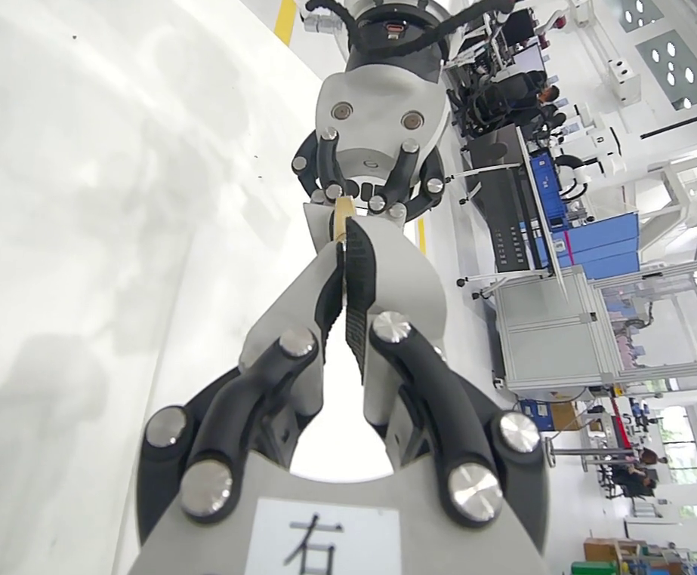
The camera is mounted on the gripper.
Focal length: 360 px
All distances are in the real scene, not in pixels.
the spot at pixel (100, 216) distance from the spot at pixel (581, 1) ... 7.3 m
measured depth of the spot at pixel (239, 113) ... 0.4 m
the spot at pixel (100, 216) camera depth ... 0.2 m
farther one between the spot at pixel (583, 333) and the spot at pixel (583, 123) ... the spot at pixel (583, 123)
